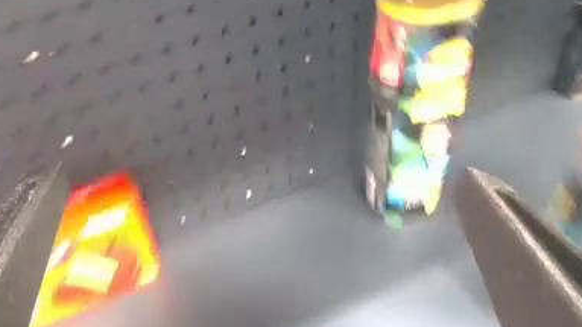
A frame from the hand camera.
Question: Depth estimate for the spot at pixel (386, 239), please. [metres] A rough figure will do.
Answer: 0.48

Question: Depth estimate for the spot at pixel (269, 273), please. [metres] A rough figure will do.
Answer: 0.44

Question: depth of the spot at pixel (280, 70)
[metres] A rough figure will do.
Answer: 0.44

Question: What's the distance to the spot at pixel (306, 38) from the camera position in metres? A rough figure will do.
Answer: 0.44

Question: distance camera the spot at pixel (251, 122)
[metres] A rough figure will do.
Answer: 0.45

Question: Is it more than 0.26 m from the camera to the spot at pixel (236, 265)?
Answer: Yes

